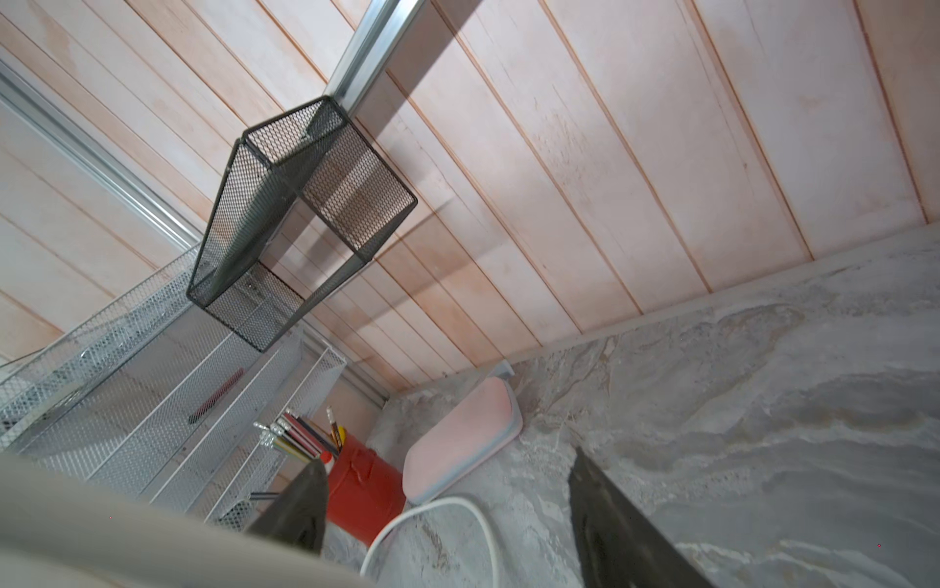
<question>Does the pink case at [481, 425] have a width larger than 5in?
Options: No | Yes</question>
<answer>No</answer>
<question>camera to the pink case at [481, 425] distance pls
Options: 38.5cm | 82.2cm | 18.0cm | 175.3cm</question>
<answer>38.5cm</answer>
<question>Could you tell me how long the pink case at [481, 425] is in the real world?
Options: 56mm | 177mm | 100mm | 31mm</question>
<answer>177mm</answer>
